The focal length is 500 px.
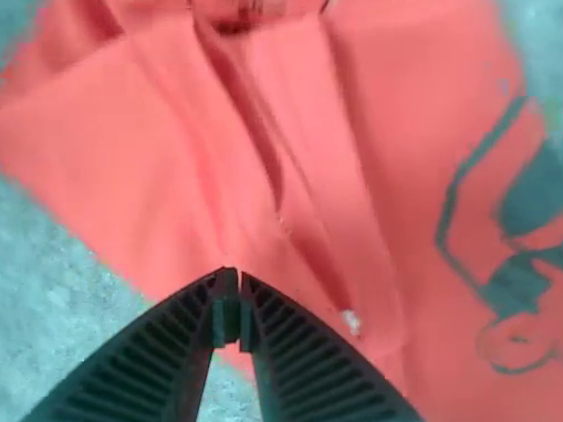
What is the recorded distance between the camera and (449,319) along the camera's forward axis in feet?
0.594

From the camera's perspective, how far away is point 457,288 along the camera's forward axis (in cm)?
17.6

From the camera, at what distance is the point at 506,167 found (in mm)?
157

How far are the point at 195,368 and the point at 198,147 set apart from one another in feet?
0.211

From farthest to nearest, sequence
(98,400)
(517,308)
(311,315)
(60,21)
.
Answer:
1. (517,308)
2. (60,21)
3. (311,315)
4. (98,400)

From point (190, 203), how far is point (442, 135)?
79mm

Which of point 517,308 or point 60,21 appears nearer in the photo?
point 60,21

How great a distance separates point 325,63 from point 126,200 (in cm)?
7.3

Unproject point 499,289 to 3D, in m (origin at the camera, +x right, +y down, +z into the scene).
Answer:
(0.076, 0.028, 0.177)

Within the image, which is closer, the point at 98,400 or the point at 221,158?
the point at 98,400

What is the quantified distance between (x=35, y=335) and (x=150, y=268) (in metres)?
0.051

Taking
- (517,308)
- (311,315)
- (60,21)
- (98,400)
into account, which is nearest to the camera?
(98,400)

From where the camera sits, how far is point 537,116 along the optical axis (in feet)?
0.495

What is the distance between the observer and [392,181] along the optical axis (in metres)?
0.157

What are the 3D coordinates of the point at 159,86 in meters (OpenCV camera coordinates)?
(-0.033, -0.034, 0.136)

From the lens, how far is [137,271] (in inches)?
6.57

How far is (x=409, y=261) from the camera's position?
16.9 centimetres

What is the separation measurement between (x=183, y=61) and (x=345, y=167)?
0.179 feet

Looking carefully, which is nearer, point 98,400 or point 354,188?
point 98,400

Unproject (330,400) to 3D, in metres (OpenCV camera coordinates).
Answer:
(0.008, 0.033, 0.087)

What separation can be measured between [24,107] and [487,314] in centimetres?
16.7

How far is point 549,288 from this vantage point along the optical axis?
177 millimetres

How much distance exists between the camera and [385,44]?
14.1 centimetres
